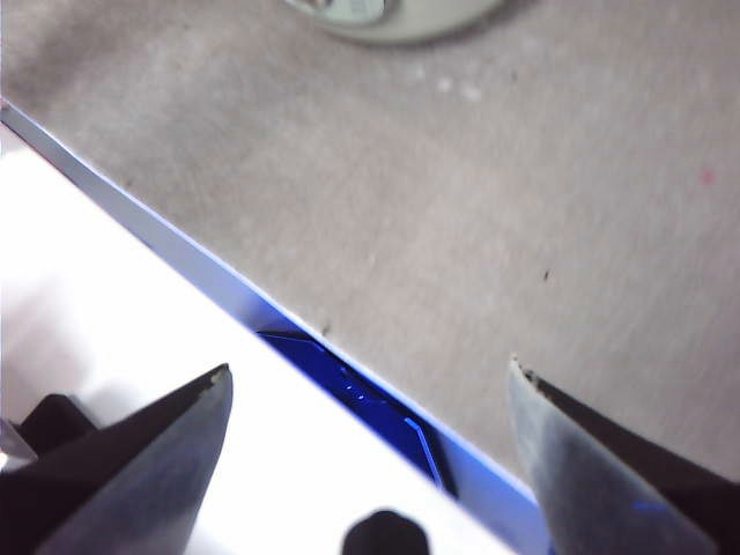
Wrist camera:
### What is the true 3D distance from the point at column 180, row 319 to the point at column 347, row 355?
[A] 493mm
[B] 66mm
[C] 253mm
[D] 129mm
D

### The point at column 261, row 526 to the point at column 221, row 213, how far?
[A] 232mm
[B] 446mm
A

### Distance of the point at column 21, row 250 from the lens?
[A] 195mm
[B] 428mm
B

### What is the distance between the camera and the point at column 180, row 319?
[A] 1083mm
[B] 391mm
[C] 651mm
B

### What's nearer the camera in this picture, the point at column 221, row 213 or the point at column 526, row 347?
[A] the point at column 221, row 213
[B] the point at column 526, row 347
B

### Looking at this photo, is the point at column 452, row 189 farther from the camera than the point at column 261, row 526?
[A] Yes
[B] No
A

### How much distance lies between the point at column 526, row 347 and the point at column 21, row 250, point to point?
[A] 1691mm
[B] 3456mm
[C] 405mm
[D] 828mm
C

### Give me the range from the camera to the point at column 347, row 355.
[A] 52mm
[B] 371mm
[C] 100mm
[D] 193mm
B

